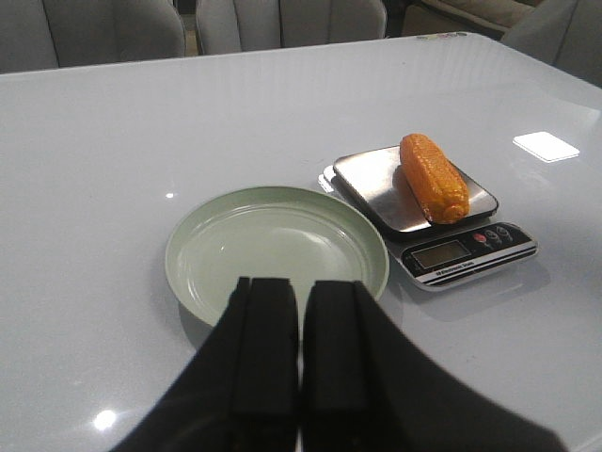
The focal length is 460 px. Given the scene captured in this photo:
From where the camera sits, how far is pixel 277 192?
48.8 centimetres

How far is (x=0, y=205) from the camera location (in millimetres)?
488

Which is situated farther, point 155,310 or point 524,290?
point 524,290

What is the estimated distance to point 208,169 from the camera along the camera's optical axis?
56.5cm

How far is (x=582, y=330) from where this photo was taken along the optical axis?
0.40 meters

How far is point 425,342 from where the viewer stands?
380mm

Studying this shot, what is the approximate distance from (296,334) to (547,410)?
32.7 cm

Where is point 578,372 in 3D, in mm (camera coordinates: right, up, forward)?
(218, -132, 366)

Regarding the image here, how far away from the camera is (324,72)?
844mm

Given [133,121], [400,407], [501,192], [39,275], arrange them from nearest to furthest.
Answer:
[400,407], [39,275], [501,192], [133,121]

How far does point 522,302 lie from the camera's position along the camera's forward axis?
1.384ft

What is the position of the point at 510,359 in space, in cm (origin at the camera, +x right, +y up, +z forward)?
(16.7, -12.3, 37.2)

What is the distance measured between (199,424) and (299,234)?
15.55 inches

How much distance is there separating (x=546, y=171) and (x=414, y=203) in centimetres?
25.3

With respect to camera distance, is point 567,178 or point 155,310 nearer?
point 155,310

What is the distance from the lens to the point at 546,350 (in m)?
0.38

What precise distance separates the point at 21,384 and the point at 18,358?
25 mm

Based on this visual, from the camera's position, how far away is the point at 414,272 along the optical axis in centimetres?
40.6

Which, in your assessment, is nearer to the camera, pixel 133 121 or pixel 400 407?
pixel 400 407

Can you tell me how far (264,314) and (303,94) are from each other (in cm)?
69.4

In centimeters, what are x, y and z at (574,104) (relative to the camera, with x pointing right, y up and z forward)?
(46.4, 17.2, 79.2)

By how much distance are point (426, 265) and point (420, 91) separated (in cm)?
46.3

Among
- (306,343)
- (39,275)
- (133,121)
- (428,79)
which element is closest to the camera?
(306,343)
